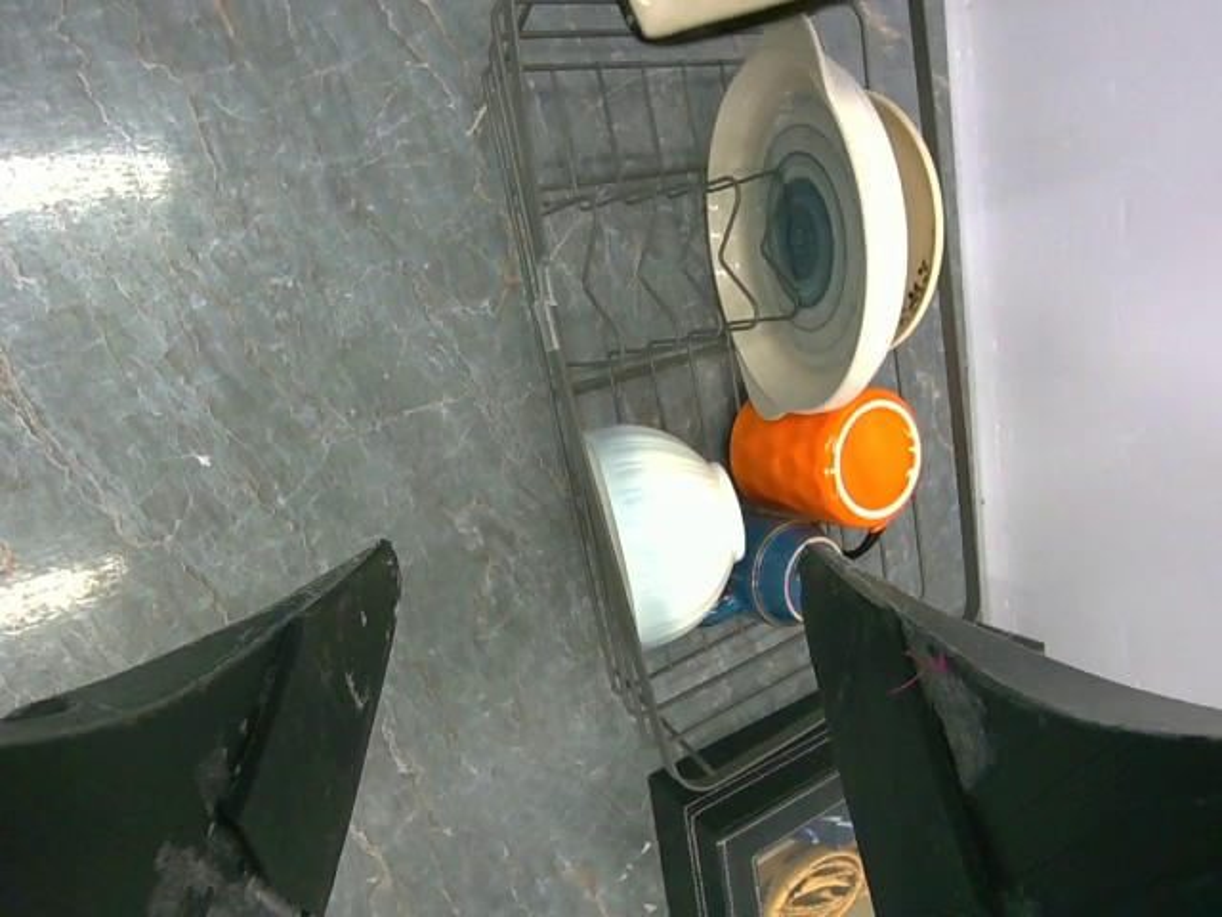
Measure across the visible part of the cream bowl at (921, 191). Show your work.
True size ≈ 10.4 cm
Edge pixels: (901, 110), (922, 315)
Size in pixels = √((922 − 901)² + (315 − 110)²) = 206 px
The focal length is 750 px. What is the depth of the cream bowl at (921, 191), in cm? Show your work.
Distance = focal length × true size / size in pixels = 750 × 10.4 / 206 = 37.9 cm
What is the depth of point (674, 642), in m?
0.506
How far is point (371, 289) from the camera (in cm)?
38.9
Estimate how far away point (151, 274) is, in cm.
34.0
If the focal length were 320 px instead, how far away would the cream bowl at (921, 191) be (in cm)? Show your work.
Distance = focal length × true size / size in pixels = 320 × 10.4 / 206 = 16.2 cm
